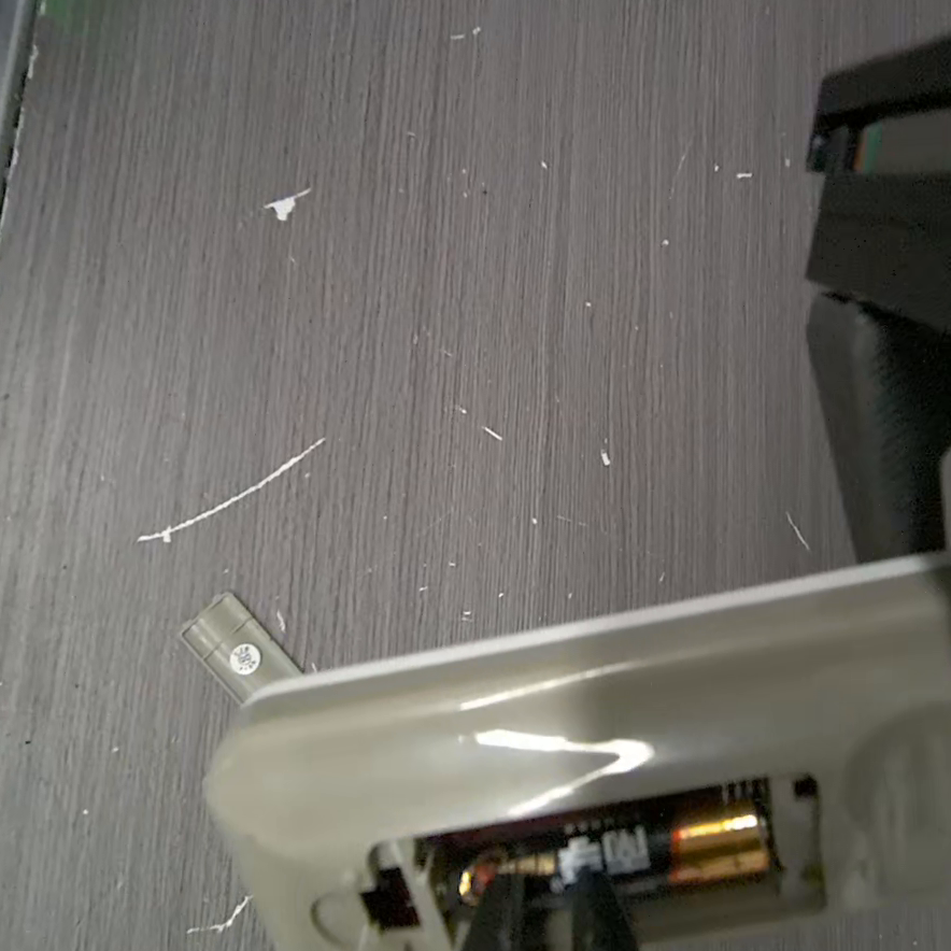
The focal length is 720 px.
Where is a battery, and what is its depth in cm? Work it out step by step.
Pixel: (695, 839)
Edge pixels: (444, 883), (768, 827)
Size in the image = sqrt((768 - 444)**2 + (883 - 827)**2) = 329 px
Physical size ~ 4.3 cm
Depth = focal length * physical size / size in the image = 720 * 4.3 / 329 = 9.4 cm
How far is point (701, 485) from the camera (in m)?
0.372
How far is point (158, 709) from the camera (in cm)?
27.8
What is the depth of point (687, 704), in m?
0.086
